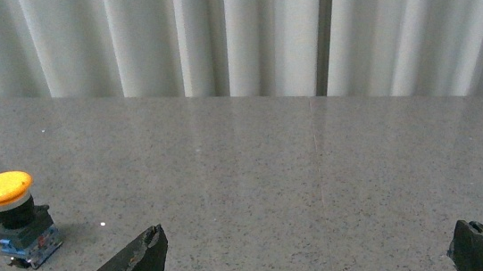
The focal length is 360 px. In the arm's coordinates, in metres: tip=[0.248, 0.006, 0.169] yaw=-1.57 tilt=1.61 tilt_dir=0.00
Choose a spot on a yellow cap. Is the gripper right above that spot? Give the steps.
Yellow cap: at (4, 188)
Going straight down, the gripper lands: below the image
Gap right in the image ≈ -0.204 m
Gap up in the image ≈ 0.138 m
Image right, in the arm's axes = (cos(yaw), sin(yaw)) = (cos(-1.57), sin(-1.57)) = (0.001, -1.000)
Image up, in the arm's axes = (-sin(yaw), cos(yaw)) = (1.000, 0.001)
Move = gap right * image right + gap up * image up = -0.204 * (0.001, -1.000) + 0.138 * (1.000, 0.001) = (0.138, 0.204) m
Target = tip + move = (0.248, 0.006) + (0.138, 0.204) = (0.386, 0.210) m
Length of the move = sqrt(0.138^2 + 0.204^2) = 0.246 m
Lined up (within 0.02 m)? 0.246 >= 0.02, so no
